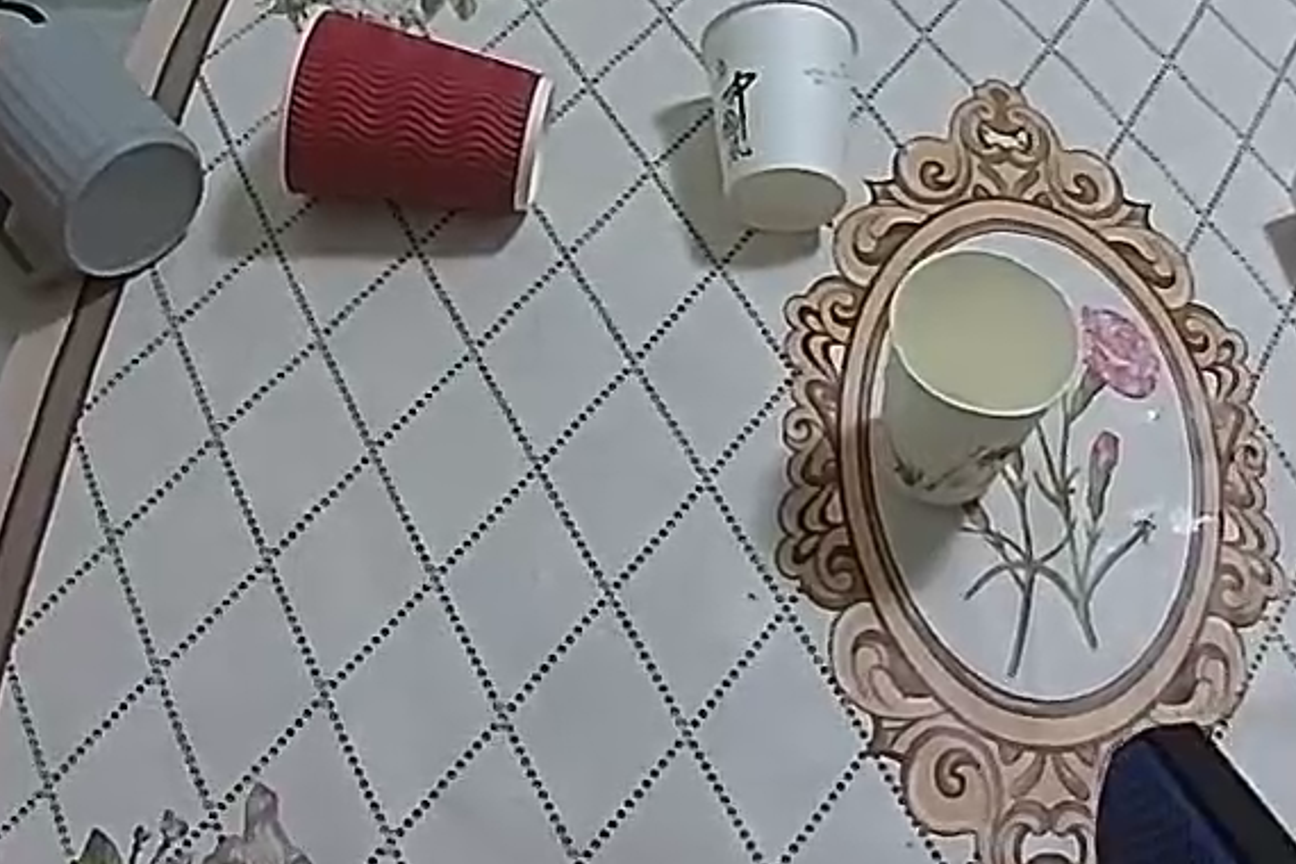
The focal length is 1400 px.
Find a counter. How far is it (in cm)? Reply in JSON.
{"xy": [508, 603], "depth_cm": 54.3}
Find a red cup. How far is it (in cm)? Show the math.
Pixel: (410, 114)
Endpoints: (287, 104), (536, 141)
Apparent span = sqrt((536 - 287)^2 + (141 - 104)^2) = 252 px
Real span: about 11.1 cm
Depth = focal length * real span / apparent span = 1400 * 11.1 / 252 = 61.7 cm
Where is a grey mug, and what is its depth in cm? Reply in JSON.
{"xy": [87, 160], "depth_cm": 59.1}
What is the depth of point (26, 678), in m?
0.533
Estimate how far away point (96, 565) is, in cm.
56.1
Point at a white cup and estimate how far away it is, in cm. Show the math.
Pixel: (781, 114)
Endpoints: (710, 123), (851, 112)
Apparent span = sqrt((851 - 710)^2 + (123 - 112)^2) = 141 px
Real span: about 6.4 cm
Depth = focal length * real span / apparent span = 1400 * 6.4 / 141 = 63.5 cm
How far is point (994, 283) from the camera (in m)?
0.509
